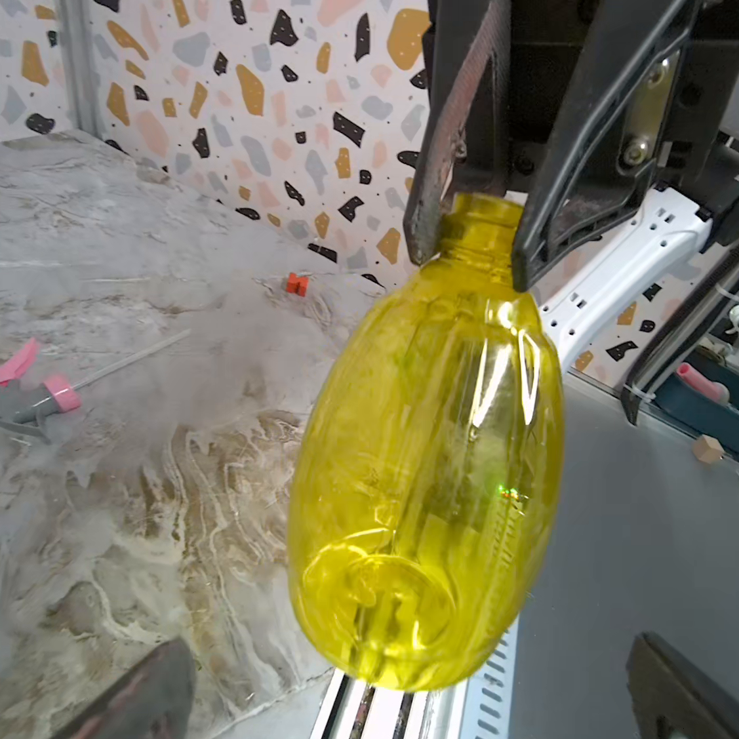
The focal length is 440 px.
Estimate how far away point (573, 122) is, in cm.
11.3
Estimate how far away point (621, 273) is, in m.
0.42
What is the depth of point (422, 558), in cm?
12.6
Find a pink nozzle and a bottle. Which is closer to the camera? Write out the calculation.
Pink nozzle: at (60, 389), depth: about 37.2 cm
Bottle: at (427, 477), depth: about 12.1 cm
Compare the depths: 12.1 < 37.2
Closer to the camera: bottle
